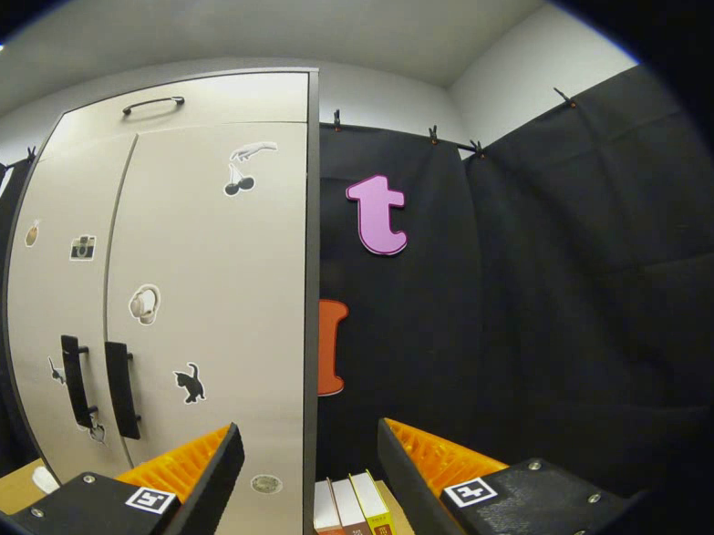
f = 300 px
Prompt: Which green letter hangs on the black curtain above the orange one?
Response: The letter above the orange one is a pinkish-purple "t", not green.

Prompt: Which has the larger depth value, the surface at x=176, y=327 or the surface at x=481, y=96?
Response: The surface at x=481, y=96

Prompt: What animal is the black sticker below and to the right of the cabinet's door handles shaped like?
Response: A cat

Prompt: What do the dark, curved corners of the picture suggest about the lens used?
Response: A wide-angle or fisheye lens

